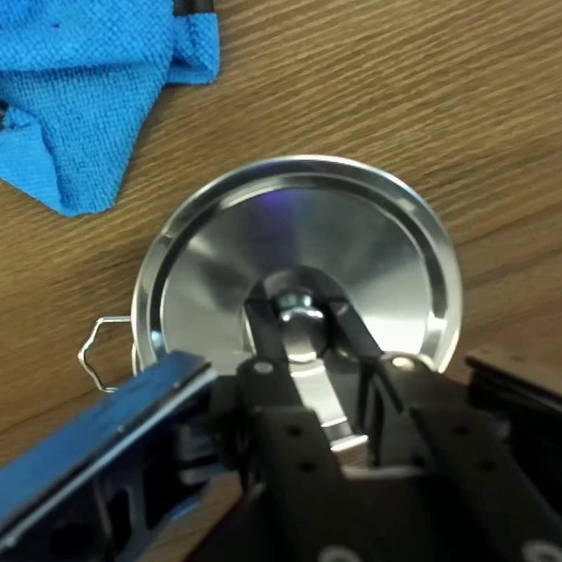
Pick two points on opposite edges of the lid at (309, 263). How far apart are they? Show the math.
True span ≈ 10.3 cm
Endpoints: (141, 266), (456, 261)
Apparent span = √((456 − 141)² + (266 − 261)²) = 315 px
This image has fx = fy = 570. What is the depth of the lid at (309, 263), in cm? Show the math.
Depth = focal length × true span / apparent span = 570 × 10.3 / 315 = 18.6 cm
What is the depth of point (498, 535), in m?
0.071
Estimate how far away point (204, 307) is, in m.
0.189
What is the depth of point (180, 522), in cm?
29.7
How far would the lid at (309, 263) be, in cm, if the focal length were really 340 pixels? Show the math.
Depth = focal length × true span / apparent span = 340 × 10.3 / 315 = 11.1 cm
